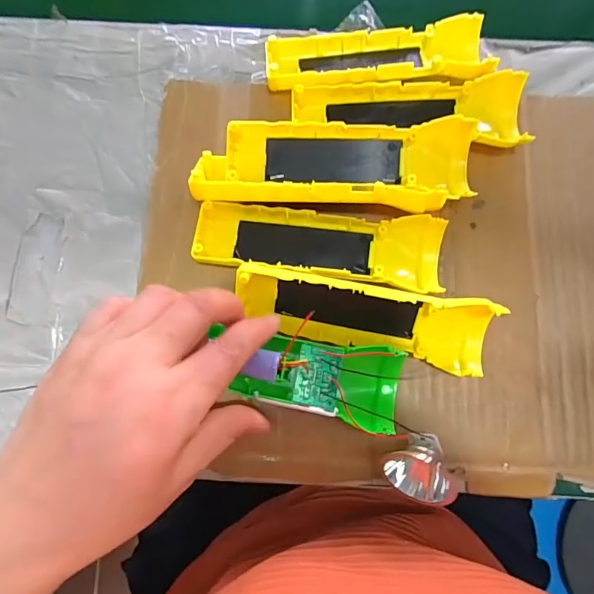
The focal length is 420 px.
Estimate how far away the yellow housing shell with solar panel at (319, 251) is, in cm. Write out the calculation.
Edges: (192, 240), (439, 254)
Physical span ≈ 16.7 cm
Apparent span = √((439 - 192)² + (254 - 240)²) = 247 px
Distance = focal length × physical span / apparent span = 420 × 16.7 / 247 = 28.4 cm
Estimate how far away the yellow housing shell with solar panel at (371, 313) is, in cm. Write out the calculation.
Edges: (237, 269), (509, 313)
Physical span ≈ 17.7 cm
Apparent span = √((509 - 237)² + (313 - 269)²) = 276 px
Distance = focal length × physical span / apparent span = 420 × 17.7 / 276 = 26.9 cm
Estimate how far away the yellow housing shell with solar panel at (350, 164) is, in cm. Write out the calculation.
Edges: (191, 170), (467, 162)
Physical span ≈ 18.8 cm
Apparent span = √((467 - 191)² + (170 - 162)²) = 276 px
Distance = focal length × physical span / apparent span = 420 × 18.8 / 276 = 28.6 cm
